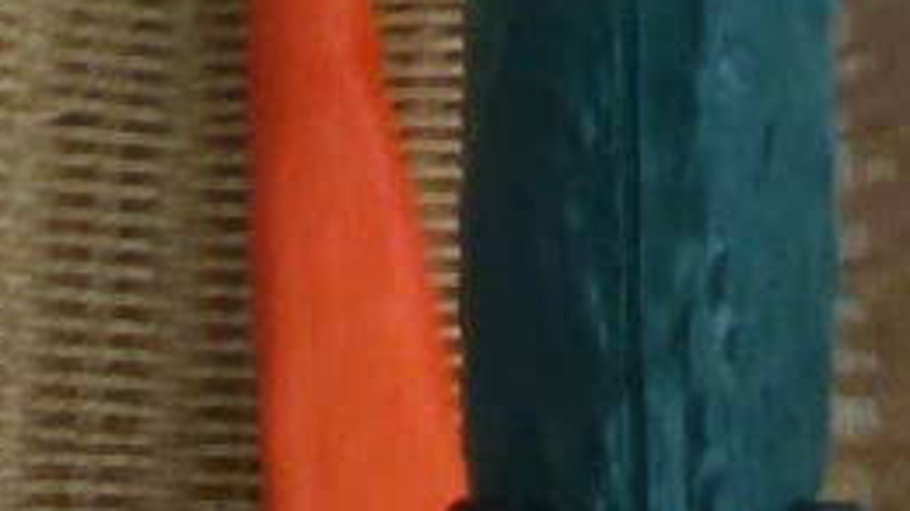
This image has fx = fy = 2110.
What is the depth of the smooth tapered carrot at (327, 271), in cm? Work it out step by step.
True size ≈ 3.0 cm
Edge pixels: (253, 274), (428, 269)
Size in the image = √((428 − 253)² + (274 − 269)²) = 175 px
Depth = focal length × true size / size in the image = 2110 × 3.0 / 175 = 36.2 cm
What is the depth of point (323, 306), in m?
0.357
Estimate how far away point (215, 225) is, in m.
0.390
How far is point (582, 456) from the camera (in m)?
0.166
